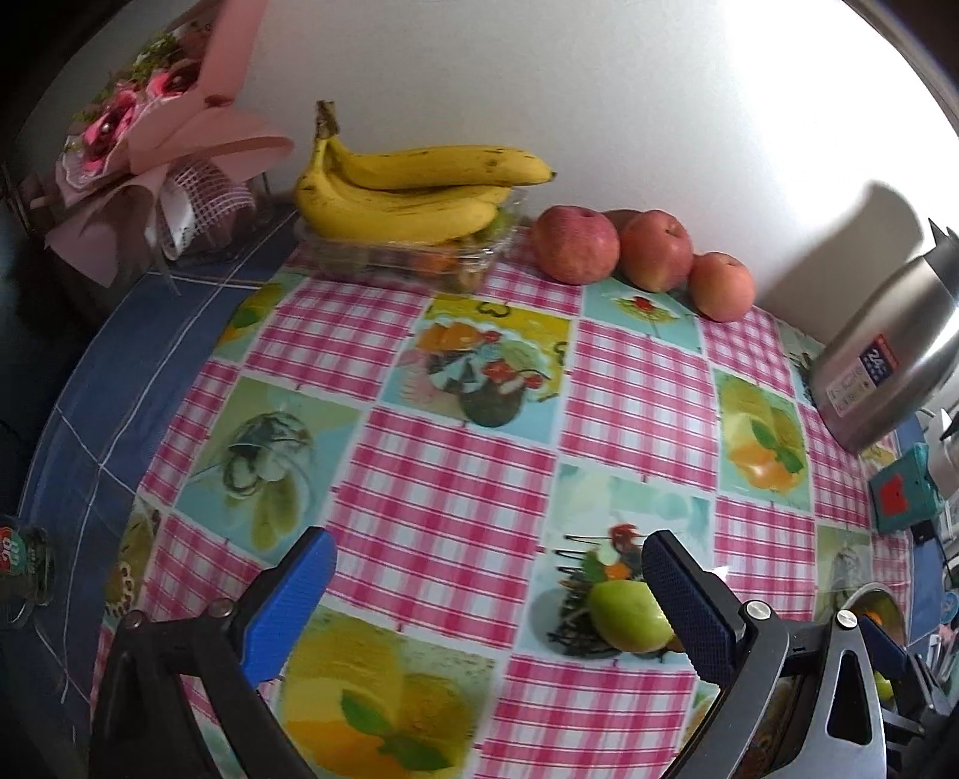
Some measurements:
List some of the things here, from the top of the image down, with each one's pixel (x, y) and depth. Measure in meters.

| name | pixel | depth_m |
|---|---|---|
| yellow banana | [448, 165] | 0.243 |
| yellow banana | [495, 195] | 0.273 |
| yellow banana | [332, 216] | 0.238 |
| red apple | [575, 245] | 0.271 |
| red apple | [656, 250] | 0.279 |
| clear plastic container | [462, 266] | 0.273 |
| red apple | [721, 286] | 0.277 |
| green pear | [626, 614] | 0.157 |

